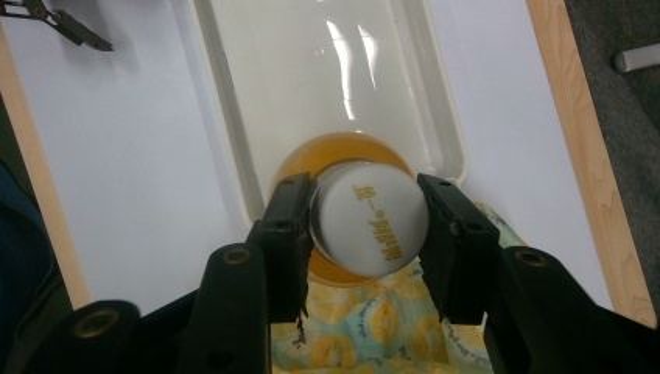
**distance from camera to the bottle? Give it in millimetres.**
~90 mm.

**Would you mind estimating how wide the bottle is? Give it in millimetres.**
~32 mm.

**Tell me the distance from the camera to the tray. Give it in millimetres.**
~282 mm.

